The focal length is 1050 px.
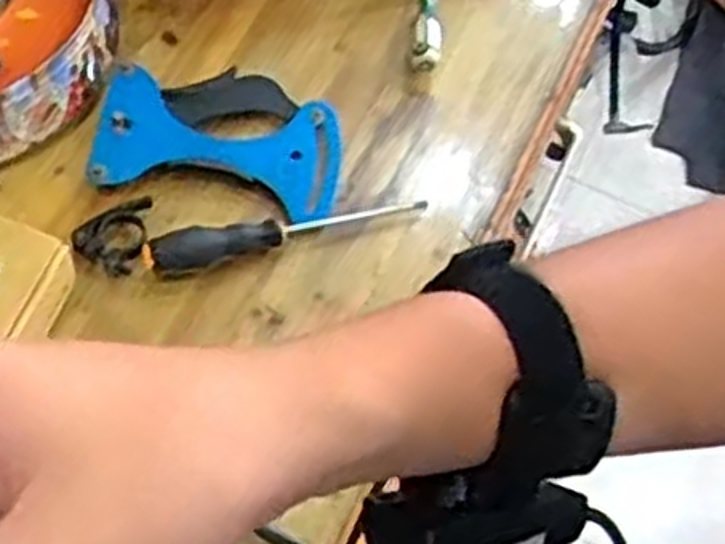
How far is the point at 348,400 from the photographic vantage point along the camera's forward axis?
0.26m

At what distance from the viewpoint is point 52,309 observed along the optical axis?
29.54 inches

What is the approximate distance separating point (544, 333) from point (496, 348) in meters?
0.02

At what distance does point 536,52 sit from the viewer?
3.161 ft

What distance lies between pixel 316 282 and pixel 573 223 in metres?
1.19

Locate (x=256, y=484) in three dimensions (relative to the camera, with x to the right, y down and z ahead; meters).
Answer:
(-0.025, 0.050, 0.247)

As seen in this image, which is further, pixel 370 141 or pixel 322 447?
pixel 370 141

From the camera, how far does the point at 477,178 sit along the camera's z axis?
88.6 centimetres

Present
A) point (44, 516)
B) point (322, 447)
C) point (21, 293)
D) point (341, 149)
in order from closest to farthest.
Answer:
1. point (44, 516)
2. point (322, 447)
3. point (21, 293)
4. point (341, 149)

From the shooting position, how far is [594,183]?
196.1 centimetres

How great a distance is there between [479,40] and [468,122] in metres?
0.08

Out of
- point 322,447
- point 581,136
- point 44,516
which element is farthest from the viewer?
point 581,136

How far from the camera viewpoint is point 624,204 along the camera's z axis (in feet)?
6.57

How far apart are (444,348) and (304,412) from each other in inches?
1.79

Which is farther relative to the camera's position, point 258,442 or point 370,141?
point 370,141

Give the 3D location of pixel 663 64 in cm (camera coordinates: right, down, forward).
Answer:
(57.3, -39.8, 204.7)

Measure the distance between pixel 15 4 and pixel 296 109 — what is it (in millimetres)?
243

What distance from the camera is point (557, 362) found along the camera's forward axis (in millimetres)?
302

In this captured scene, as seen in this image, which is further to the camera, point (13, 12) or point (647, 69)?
point (647, 69)

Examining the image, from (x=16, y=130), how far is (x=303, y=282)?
249 mm

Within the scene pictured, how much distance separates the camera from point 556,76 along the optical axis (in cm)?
96.4

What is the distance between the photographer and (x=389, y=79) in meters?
0.95

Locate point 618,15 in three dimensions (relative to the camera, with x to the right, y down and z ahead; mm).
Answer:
(369, -372, 1539)
